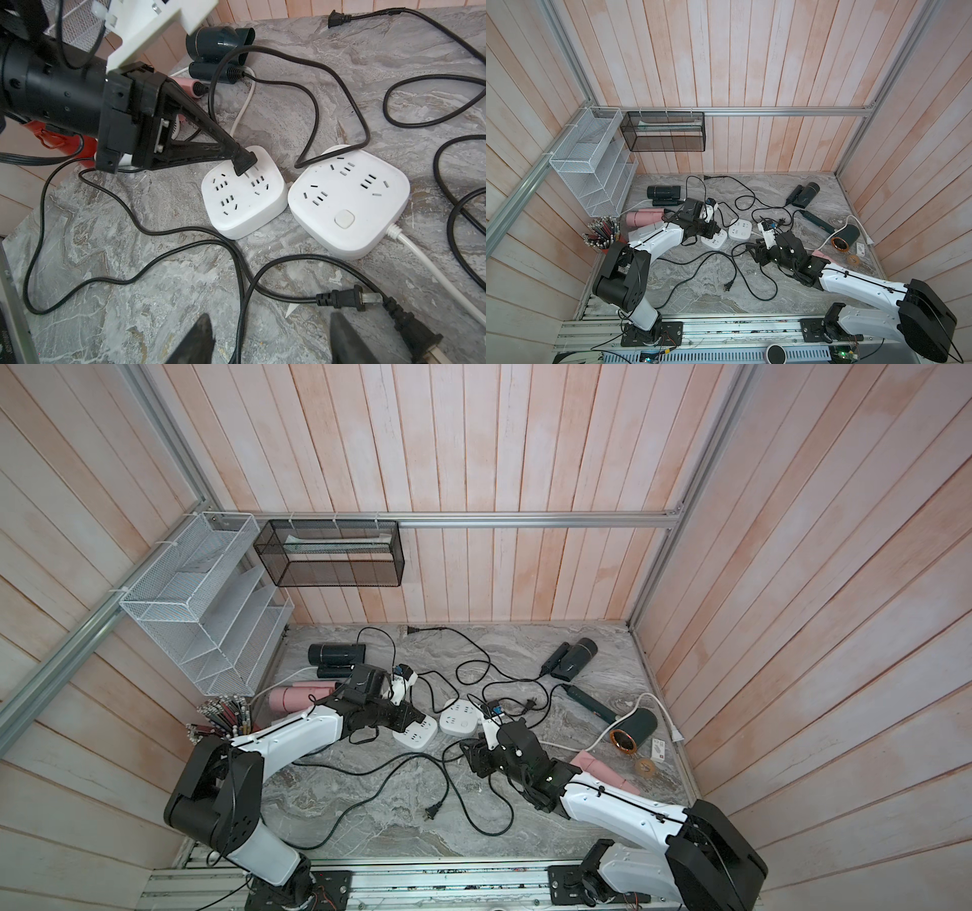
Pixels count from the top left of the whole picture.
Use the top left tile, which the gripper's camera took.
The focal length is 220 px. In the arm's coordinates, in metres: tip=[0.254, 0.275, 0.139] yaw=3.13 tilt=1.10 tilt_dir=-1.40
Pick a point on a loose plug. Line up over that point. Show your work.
Loose plug: at (342, 299)
Where the gripper would land: (321, 345)
Offset right in the picture: about 0.024 m
Offset up in the picture: about 0.029 m
Picture right, in the arm's axes = (cos(yaw), sin(yaw)) = (cos(3.13), sin(3.13)) = (-1.000, 0.012)
Picture up, in the arm's axes = (-sin(yaw), cos(yaw)) = (-0.012, -1.000)
Move = offset right * picture right + offset up * picture up = 0.024 * (-1.000, 0.012) + 0.029 * (-0.012, -1.000) = (-0.024, -0.029) m
Target = tip + move = (0.254, 0.275) + (-0.024, -0.029) = (0.230, 0.246) m
Distance to move = sqrt((-0.024)^2 + (-0.029)^2) = 0.038 m
Lined up to begin with (within 0.02 m)? 0.038 >= 0.02, so no
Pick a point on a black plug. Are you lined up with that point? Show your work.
Black plug: at (243, 164)
Where the gripper would land: (321, 345)
Offset right in the picture: about -0.055 m
Offset up in the picture: about 0.150 m
Picture right, in the arm's axes = (cos(yaw), sin(yaw)) = (cos(3.13), sin(3.13)) = (-1.000, 0.012)
Picture up, in the arm's axes = (-sin(yaw), cos(yaw)) = (-0.012, -1.000)
Move = offset right * picture right + offset up * picture up = -0.055 * (-1.000, 0.012) + 0.150 * (-0.012, -1.000) = (0.053, -0.151) m
Target = tip + move = (0.254, 0.275) + (0.053, -0.151) = (0.307, 0.124) m
Distance to move = sqrt(0.053^2 + (-0.151)^2) = 0.160 m
Lined up (within 0.02 m)? 0.160 >= 0.02, so no
